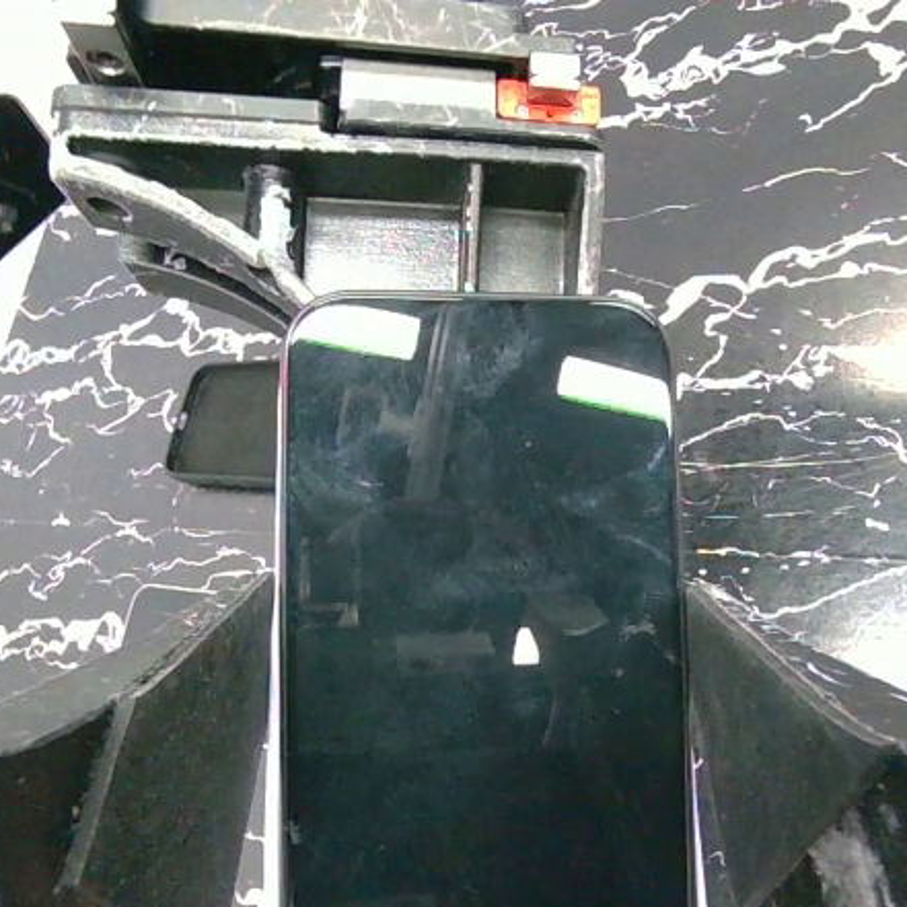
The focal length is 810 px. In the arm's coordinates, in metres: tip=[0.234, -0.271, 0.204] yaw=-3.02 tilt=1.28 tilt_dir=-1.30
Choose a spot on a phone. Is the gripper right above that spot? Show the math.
Phone: pixel (480, 796)
Going straight down, the gripper lands at: (488, 604)
Error right in the picture ≈ 0.004 m
Error up in the picture ≈ -0.035 m
Picture right, in the arm's axes = (cos(yaw), sin(yaw)) = (cos(-3.02), sin(-3.02)) = (-0.993, -0.121)
Picture up, in the arm's axes = (-sin(yaw), cos(yaw)) = (0.121, -0.993)
Move = error right * picture right + error up * picture up = 0.004 * (-0.993, -0.121) + (-0.035) * (0.121, -0.993) = (-0.008, 0.034) m
Target = tip + move = (0.234, -0.271) + (-0.008, 0.034) = (0.226, -0.237) m
Length of the move = sqrt((-0.008)^2 + 0.034^2) = 0.035 m
Lined up (within 0.02 m)? 0.035 >= 0.02, so no
